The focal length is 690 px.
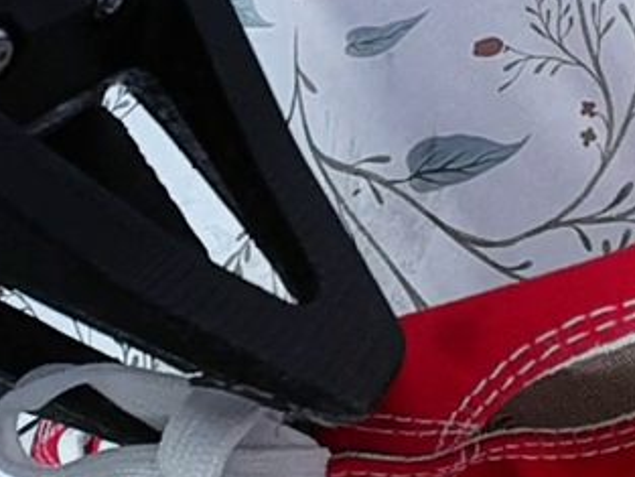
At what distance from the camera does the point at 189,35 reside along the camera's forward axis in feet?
0.31

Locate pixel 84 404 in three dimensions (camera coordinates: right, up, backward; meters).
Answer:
(-0.034, -0.025, -0.098)

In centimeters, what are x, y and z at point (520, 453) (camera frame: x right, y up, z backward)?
(3.3, -3.5, -10.6)

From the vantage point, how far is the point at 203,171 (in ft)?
0.33

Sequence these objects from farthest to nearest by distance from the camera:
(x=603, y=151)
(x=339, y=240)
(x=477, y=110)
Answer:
(x=477, y=110) > (x=603, y=151) > (x=339, y=240)

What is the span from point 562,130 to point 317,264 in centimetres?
8.8

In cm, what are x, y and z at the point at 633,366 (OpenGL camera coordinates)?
(4.4, -1.8, -8.9)

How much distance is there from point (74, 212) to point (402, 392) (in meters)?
0.06

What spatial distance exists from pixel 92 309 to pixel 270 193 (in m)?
0.03

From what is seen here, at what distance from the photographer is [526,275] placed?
0.495 ft

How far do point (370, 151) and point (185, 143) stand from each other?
0.09m

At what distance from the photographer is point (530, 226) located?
0.15 metres

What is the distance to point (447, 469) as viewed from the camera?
0.11 m

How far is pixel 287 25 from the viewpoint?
0.21 m

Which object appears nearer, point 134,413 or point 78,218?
point 78,218

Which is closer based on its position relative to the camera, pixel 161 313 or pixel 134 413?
pixel 161 313

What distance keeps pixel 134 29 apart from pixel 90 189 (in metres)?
0.03

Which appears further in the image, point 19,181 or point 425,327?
point 425,327

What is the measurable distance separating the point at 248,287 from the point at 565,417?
0.177ft

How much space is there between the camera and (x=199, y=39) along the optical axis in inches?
3.69

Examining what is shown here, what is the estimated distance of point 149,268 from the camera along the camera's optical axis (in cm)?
7.6

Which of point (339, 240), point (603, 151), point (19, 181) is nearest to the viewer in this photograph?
point (19, 181)

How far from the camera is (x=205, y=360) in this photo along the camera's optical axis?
0.260 ft
